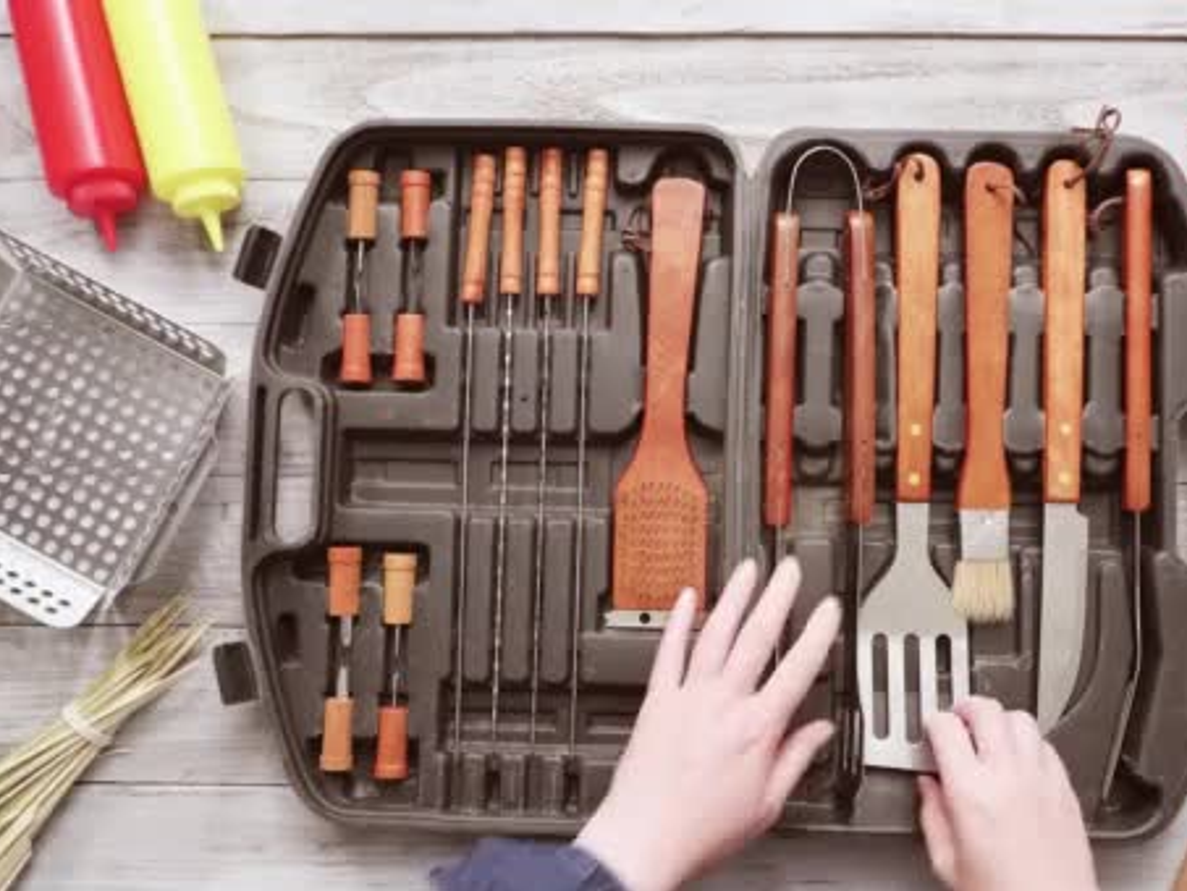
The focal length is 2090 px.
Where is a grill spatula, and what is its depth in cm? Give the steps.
Position in the image: (910, 583)
Opposite edges: (905, 766), (921, 158)
Span in the image = sqrt((921 - 905)^2 + (766 - 158)^2) = 608 px
Physical span: about 36.0 cm
Depth = focal length * physical span / span in the image = 2090 * 36.0 / 608 = 123.8 cm
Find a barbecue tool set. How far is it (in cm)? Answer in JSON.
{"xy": [729, 438], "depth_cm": 122.4}
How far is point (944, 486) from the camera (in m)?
1.26
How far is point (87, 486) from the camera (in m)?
1.24
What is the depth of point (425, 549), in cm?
124.6
